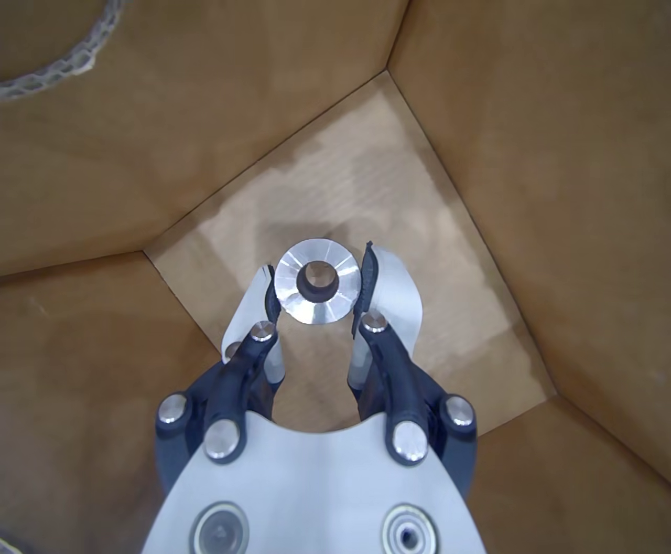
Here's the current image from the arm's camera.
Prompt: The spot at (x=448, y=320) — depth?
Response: Approximately 0.189 m.

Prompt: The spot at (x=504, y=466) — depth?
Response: Approximately 0.174 m.

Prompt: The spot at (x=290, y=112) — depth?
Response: Approximately 0.137 m.

